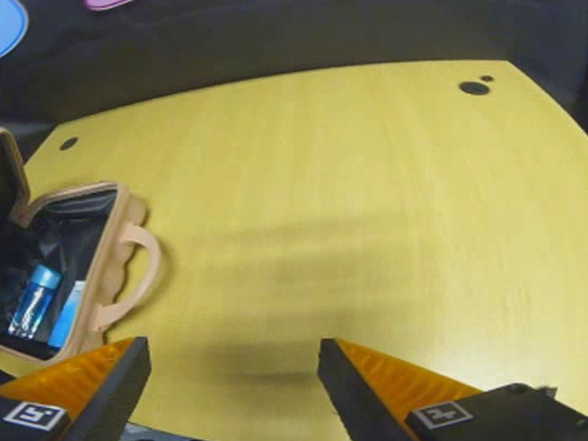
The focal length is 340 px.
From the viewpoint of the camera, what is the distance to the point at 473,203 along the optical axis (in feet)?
1.23

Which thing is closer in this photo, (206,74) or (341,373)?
(341,373)

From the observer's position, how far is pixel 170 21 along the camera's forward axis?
0.46 metres

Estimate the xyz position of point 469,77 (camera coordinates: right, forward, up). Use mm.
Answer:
(383, 534, 328)

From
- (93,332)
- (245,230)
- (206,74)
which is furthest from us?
(206,74)

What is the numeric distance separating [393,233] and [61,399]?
35.6 cm

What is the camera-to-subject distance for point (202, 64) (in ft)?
1.88

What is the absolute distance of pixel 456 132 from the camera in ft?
1.49

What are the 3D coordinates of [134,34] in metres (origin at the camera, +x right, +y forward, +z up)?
(-0.270, 0.471, 0.404)

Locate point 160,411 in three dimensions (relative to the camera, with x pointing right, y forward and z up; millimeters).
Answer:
(-130, 276, -232)

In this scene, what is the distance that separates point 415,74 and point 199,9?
0.42 metres

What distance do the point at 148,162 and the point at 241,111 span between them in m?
0.20

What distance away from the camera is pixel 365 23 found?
481 millimetres

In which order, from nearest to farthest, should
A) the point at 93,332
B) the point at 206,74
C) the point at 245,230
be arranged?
the point at 93,332 → the point at 245,230 → the point at 206,74

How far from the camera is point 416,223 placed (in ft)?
1.22

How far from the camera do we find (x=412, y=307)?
313 mm

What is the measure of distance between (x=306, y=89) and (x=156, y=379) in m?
0.57

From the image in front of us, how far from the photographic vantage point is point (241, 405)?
27.6 centimetres

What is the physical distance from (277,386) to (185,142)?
46.1 cm

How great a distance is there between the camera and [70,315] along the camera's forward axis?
33.1 cm

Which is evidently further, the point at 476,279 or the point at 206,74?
the point at 206,74

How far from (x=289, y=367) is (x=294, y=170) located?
28.8 centimetres
